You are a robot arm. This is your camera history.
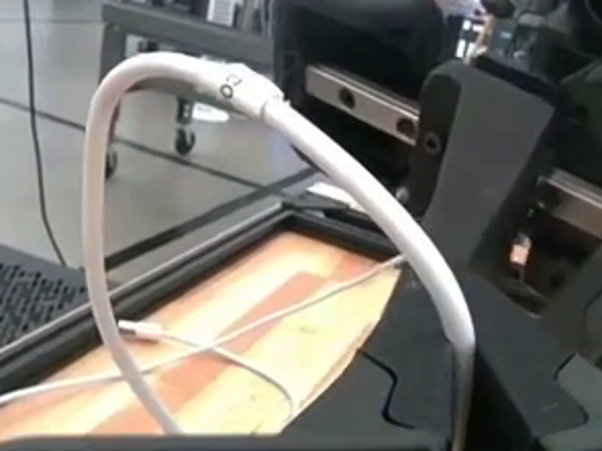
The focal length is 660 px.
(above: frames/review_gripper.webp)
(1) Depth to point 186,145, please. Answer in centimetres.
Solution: 323.2
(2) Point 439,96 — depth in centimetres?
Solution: 14.7
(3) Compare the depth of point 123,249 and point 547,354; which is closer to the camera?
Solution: point 547,354
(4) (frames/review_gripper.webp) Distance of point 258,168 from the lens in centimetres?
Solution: 320.7
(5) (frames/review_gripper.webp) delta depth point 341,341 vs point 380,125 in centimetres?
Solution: 35.5
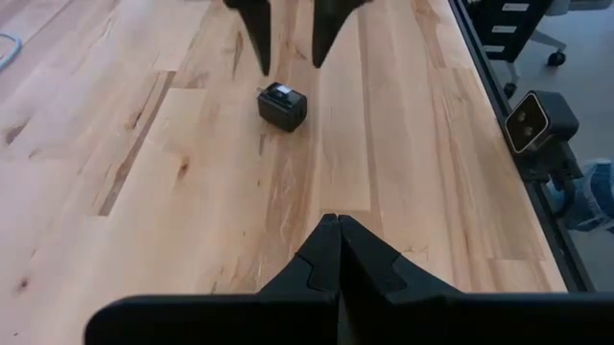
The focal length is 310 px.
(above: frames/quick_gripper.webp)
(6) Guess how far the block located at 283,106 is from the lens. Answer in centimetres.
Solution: 30.0
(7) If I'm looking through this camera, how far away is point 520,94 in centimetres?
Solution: 139.8
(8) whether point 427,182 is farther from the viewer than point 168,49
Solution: nope
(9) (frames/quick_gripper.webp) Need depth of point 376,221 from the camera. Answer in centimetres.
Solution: 26.2
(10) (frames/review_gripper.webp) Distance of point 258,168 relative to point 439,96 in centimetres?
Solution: 307.7
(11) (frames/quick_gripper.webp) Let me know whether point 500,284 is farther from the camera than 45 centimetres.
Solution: nope
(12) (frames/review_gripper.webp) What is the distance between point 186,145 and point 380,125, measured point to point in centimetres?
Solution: 312.7
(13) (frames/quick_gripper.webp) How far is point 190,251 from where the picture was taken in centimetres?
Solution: 24.5
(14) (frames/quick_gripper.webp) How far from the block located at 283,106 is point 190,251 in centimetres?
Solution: 15.4
